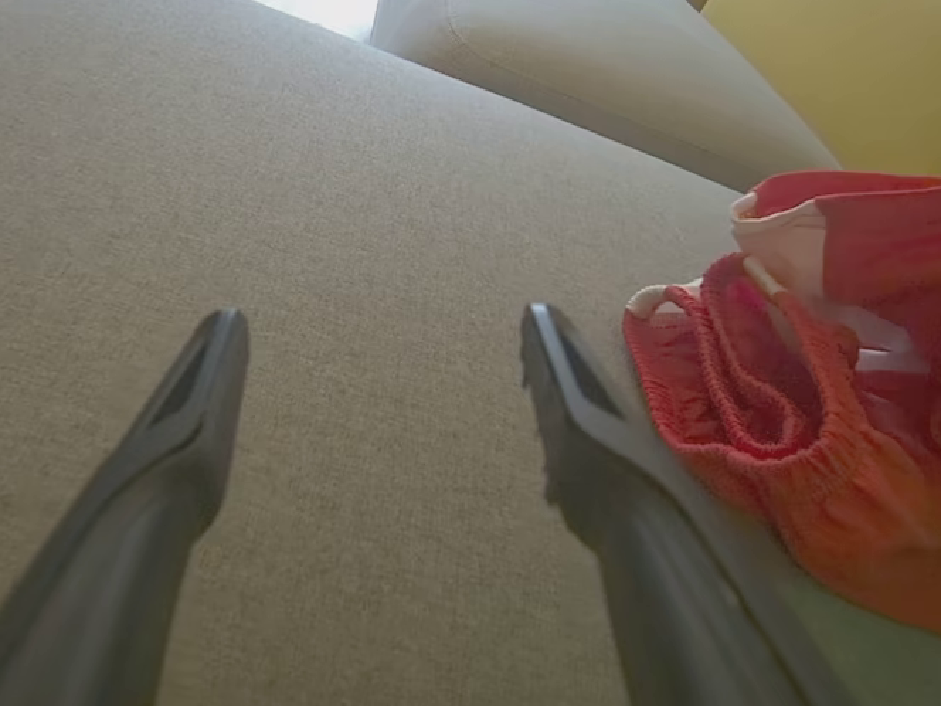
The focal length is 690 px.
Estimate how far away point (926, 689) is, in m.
0.23
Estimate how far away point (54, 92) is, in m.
0.31
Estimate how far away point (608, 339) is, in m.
0.29
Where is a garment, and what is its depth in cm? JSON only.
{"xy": [904, 394], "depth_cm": 23.7}
